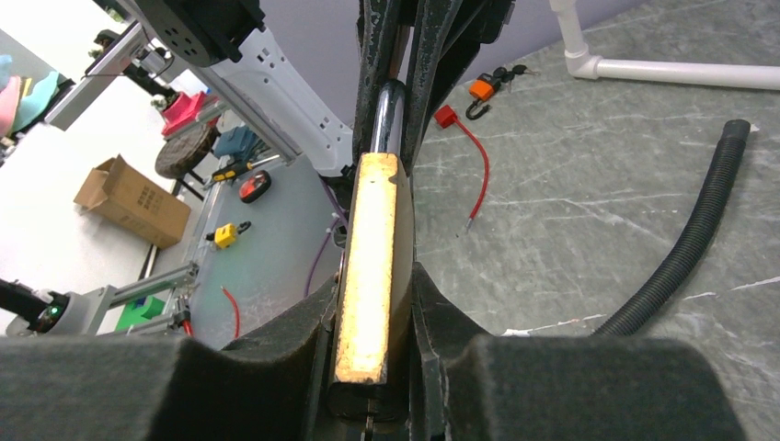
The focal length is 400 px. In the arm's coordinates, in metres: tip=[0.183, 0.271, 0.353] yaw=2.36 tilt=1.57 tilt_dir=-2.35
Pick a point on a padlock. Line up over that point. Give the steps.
Padlock: at (369, 220)
Going straight down, the gripper lands at: (554, 440)
Gap right in the image ~ 0.024 m (measured in the arm's xy plane; from this camera angle, the point appears left of the landing spot)
Gap up in the image ~ -0.023 m (measured in the arm's xy plane; from this camera angle, the point appears above the landing spot)
Image right, in the arm's axes = (cos(yaw), sin(yaw)) = (cos(2.36), sin(2.36)) = (-0.710, 0.704)
Image up, in the arm's axes = (-sin(yaw), cos(yaw)) = (-0.704, -0.710)
Move = gap right * image right + gap up * image up = 0.024 * (-0.710, 0.704) + (-0.023) * (-0.704, -0.710) = (-0.001, 0.033) m
Goal = tip + move = (0.183, 0.271) + (-0.001, 0.033) = (0.182, 0.304) m
Distance to move = sqrt((-0.001)**2 + 0.033**2) = 0.033 m
Lined up to begin with (within 0.02 m)? 0.033 >= 0.02, so no
